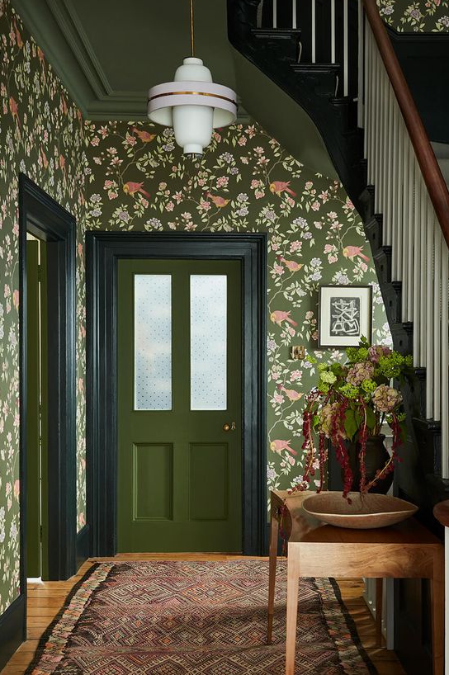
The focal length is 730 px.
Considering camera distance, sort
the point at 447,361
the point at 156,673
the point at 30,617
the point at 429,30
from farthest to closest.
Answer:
the point at 429,30
the point at 30,617
the point at 156,673
the point at 447,361

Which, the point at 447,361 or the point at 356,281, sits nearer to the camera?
the point at 447,361

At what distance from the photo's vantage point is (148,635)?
3.51 meters

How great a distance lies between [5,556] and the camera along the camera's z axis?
332 cm

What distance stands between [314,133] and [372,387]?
176cm

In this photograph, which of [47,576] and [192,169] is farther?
[192,169]

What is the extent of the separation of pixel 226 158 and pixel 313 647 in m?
3.34

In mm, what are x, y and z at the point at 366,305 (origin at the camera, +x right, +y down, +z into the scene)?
(1008, -225, 5246)

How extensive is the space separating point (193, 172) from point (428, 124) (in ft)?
5.33

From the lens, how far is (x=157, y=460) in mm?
5273

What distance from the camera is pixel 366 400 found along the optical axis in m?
2.60

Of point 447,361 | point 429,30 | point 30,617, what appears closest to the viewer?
point 447,361

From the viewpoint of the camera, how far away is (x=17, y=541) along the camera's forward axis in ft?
11.6

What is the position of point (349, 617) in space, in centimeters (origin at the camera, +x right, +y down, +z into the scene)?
(64, 144, 374)

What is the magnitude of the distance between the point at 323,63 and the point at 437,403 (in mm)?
2284

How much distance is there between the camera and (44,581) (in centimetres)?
444

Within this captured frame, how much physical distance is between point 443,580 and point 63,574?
274cm

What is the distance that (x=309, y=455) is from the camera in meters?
2.78

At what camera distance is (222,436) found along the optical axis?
526 centimetres

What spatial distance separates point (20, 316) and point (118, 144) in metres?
2.09

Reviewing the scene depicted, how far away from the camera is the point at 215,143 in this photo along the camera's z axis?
527cm

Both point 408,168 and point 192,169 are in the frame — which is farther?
point 192,169

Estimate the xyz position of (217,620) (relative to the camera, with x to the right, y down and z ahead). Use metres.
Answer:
(-0.04, 1.46, 3.72)
